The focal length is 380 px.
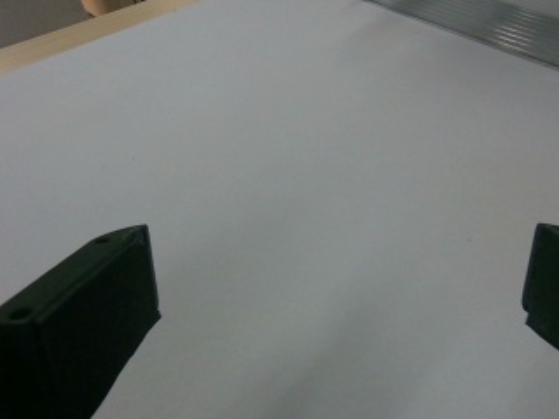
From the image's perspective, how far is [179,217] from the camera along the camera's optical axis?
21.9 centimetres

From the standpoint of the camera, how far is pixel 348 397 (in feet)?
0.50

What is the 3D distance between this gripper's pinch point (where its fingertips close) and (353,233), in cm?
9.7

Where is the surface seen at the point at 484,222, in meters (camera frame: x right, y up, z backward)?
(0.117, -0.007, -0.207)

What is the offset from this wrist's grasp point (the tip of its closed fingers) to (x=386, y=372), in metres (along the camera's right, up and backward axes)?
(0.027, -0.062, -0.046)

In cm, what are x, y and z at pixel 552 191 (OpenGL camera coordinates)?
(16.8, 1.1, -21.9)

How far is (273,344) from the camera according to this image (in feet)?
0.56

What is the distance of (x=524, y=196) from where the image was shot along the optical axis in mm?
218

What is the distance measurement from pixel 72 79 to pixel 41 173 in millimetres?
109

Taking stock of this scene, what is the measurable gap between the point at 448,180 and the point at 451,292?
7.8 cm

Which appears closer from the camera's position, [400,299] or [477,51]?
[400,299]

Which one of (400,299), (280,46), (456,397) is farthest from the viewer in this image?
(280,46)

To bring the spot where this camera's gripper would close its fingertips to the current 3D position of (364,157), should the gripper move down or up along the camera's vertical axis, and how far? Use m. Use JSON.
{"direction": "up", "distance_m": 0.041}

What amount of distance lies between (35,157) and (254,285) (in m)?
0.17

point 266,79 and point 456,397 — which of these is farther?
point 266,79

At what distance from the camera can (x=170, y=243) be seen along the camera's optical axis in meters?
0.21

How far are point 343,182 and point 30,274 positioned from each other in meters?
0.17

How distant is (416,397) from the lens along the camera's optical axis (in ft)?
0.50

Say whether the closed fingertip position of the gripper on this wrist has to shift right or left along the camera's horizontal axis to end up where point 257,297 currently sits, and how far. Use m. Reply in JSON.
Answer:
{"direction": "left", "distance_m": 0.029}

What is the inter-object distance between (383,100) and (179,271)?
19.4 cm

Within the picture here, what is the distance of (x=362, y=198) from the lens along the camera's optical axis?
22.2 cm

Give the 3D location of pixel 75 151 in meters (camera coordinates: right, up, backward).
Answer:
(-0.133, 0.038, -0.259)

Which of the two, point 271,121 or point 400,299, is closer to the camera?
point 400,299

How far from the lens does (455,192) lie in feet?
0.73

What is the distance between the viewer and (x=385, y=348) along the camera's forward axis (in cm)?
16.5

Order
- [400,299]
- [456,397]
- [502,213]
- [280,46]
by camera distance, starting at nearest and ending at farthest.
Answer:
[456,397], [400,299], [502,213], [280,46]

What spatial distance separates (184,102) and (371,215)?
0.550ft
